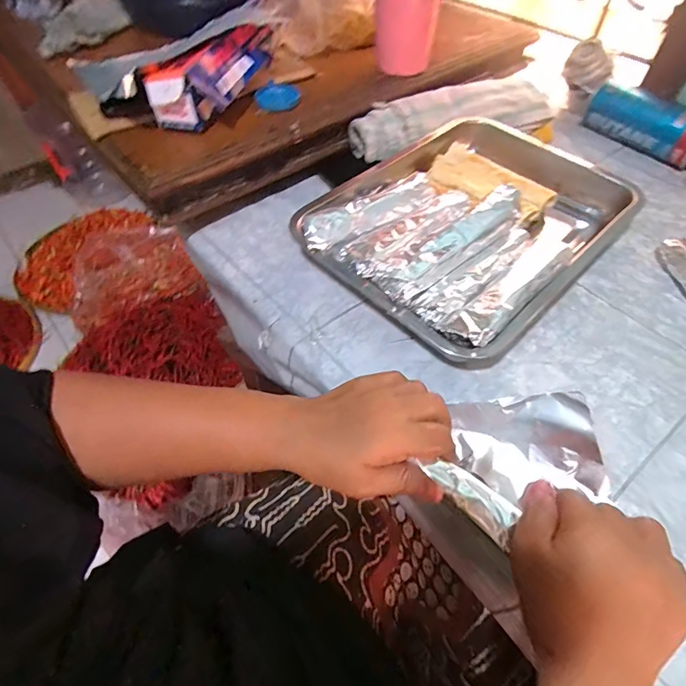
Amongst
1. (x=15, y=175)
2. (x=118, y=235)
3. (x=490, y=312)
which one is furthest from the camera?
(x=15, y=175)

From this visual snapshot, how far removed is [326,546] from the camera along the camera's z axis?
435mm

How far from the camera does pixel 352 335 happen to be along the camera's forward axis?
0.419m

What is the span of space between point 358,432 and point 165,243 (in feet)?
4.498

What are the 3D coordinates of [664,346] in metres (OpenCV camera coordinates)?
(0.311, 0.003, 0.414)

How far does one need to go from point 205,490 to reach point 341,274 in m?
0.483

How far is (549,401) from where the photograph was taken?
1.022 feet

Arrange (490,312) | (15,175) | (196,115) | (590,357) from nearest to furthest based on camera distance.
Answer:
(490,312) < (590,357) < (196,115) < (15,175)

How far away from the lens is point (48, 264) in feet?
4.827

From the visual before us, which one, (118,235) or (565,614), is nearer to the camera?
(565,614)

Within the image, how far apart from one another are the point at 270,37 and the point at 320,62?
0.246 feet

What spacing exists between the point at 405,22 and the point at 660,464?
55.5 centimetres

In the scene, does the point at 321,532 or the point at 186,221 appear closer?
the point at 321,532

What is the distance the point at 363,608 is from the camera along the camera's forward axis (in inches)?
16.49

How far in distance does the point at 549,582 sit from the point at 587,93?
27.24 inches

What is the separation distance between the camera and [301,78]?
0.571 metres

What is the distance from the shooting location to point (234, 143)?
0.486 m

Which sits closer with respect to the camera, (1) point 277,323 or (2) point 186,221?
(1) point 277,323

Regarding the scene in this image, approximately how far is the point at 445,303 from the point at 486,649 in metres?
0.370

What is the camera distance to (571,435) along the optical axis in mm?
310

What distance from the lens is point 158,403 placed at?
30.9 cm

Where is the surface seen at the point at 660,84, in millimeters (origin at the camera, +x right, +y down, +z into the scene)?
(448, -364, 601)

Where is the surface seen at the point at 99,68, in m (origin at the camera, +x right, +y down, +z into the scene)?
(-0.332, -0.375, 0.583)
